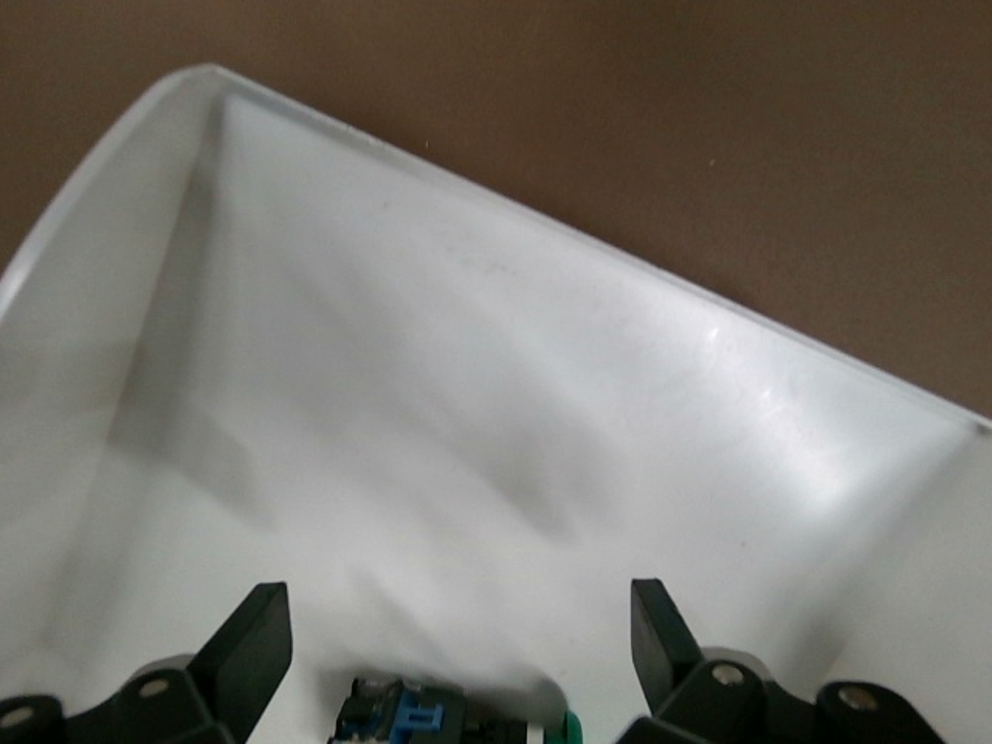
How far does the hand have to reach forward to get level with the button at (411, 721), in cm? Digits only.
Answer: 1.7
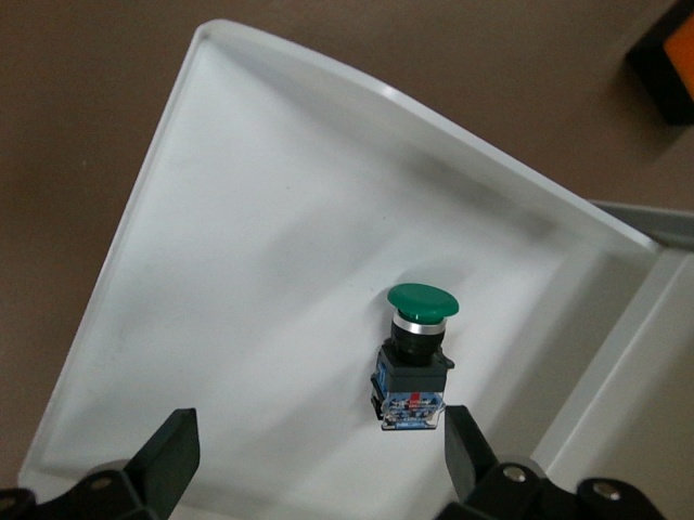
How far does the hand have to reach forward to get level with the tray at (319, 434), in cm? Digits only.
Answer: 8.8
